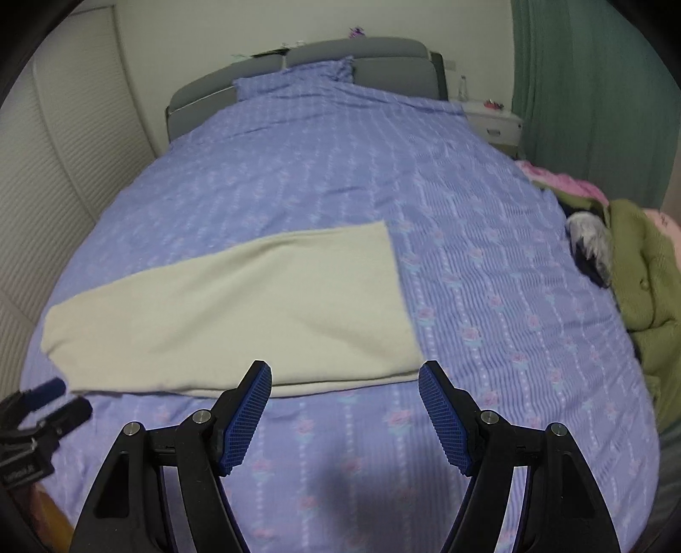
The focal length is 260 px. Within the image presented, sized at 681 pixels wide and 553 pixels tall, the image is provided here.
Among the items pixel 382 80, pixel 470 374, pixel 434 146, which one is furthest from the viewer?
pixel 382 80

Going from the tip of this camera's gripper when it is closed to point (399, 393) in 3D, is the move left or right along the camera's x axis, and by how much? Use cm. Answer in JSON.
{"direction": "right", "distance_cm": 5.6}

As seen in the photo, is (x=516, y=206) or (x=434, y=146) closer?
(x=516, y=206)

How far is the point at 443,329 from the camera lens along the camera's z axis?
29.0cm

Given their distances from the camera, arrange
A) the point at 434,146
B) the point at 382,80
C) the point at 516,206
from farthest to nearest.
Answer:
1. the point at 382,80
2. the point at 434,146
3. the point at 516,206

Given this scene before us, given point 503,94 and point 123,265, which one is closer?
point 123,265

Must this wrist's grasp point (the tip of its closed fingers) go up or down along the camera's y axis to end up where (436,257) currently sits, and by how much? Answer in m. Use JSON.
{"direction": "up", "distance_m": 0.086}

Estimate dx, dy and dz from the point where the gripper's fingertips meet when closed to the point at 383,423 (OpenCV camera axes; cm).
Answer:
(3.8, 9.3, 10.9)

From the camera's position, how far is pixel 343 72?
1.033 m

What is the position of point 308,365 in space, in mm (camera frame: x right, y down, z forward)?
(-39, 80, 280)

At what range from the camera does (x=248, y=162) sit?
0.646 m

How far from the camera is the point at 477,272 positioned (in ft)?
1.088

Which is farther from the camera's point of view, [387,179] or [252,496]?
[387,179]

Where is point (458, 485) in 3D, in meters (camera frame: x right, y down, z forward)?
(0.110, 0.185, 0.186)

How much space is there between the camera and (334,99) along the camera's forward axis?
3.064ft

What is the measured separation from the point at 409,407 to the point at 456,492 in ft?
0.348

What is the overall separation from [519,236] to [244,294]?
44.3 centimetres

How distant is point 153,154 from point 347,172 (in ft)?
7.222

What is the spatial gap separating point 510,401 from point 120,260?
0.794 metres

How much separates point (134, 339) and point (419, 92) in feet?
5.278

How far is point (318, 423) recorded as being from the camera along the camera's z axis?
0.246 m

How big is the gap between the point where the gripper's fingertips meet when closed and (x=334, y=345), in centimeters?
16.5

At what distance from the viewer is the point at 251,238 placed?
422mm

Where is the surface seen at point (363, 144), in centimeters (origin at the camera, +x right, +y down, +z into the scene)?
(5.2, -40.5, 63.9)

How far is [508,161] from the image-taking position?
56.4cm

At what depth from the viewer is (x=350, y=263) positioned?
0.358 m

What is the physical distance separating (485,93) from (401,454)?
83.42 inches
